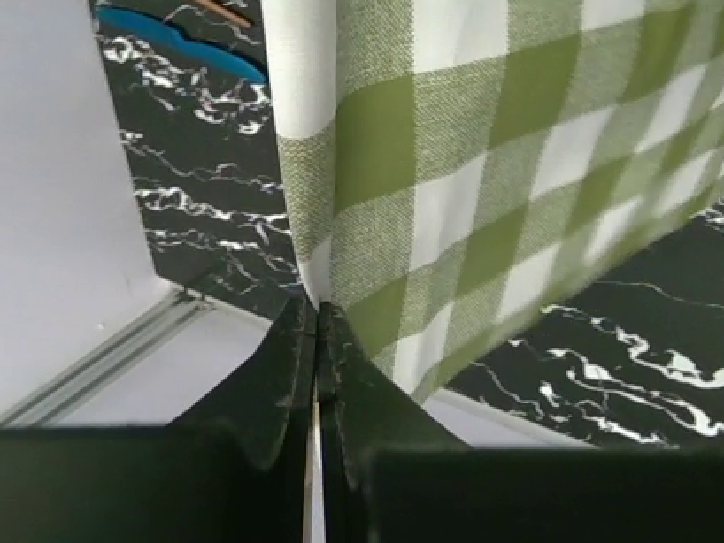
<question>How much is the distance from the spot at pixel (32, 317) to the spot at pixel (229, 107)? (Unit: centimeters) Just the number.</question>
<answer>30.0</answer>
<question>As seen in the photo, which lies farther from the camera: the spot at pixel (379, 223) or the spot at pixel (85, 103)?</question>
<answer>spot at pixel (85, 103)</answer>
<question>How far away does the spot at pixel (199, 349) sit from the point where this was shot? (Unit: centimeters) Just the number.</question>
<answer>78.0</answer>
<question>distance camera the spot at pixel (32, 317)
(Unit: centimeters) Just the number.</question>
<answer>68.1</answer>
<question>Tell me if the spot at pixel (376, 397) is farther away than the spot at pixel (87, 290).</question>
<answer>No.</answer>
